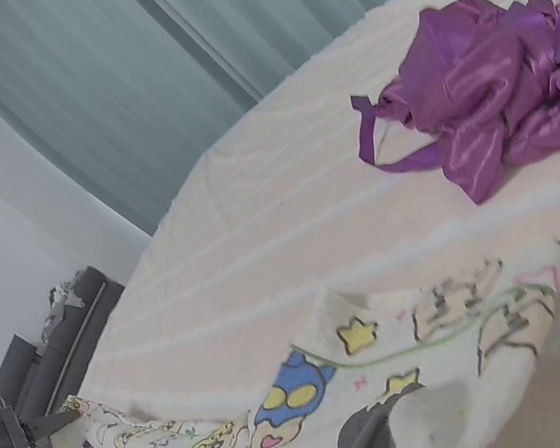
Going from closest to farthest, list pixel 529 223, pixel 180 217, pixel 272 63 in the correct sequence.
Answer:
1. pixel 529 223
2. pixel 180 217
3. pixel 272 63

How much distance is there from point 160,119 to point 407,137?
5.763 ft

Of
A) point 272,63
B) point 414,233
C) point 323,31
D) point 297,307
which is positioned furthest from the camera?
point 272,63

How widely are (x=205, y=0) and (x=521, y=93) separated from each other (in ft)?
4.878

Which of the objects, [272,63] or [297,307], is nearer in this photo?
[297,307]

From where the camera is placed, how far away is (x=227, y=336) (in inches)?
12.62

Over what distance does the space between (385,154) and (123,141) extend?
198.4cm

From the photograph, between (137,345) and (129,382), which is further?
(137,345)

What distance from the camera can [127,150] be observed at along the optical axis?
6.547 feet

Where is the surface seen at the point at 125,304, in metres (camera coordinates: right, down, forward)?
(-0.428, 0.209, 0.928)

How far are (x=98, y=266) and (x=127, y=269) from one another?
0.204m

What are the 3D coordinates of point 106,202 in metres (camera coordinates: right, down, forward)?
(-1.239, -0.147, 2.434)

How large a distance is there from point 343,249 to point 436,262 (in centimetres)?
8.9

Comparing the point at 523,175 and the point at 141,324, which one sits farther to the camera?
the point at 141,324

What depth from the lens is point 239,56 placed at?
142.4 cm

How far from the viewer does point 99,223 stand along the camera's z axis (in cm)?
239.3

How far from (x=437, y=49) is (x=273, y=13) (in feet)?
4.299

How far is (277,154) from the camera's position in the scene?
567mm

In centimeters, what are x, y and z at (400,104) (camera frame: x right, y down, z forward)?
(10.2, -10.8, 27.9)

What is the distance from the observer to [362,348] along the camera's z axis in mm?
155

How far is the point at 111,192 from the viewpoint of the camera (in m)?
2.313

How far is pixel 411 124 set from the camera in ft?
0.874

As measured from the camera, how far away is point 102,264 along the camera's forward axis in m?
2.400
